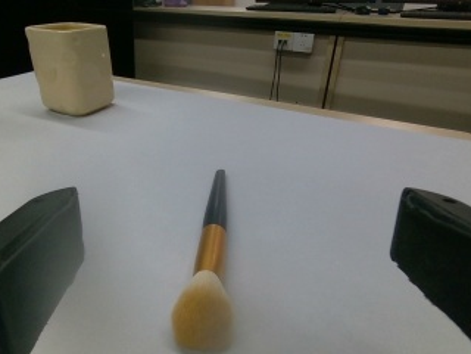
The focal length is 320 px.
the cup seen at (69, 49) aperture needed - 0.094 m
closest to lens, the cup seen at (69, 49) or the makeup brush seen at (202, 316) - the makeup brush
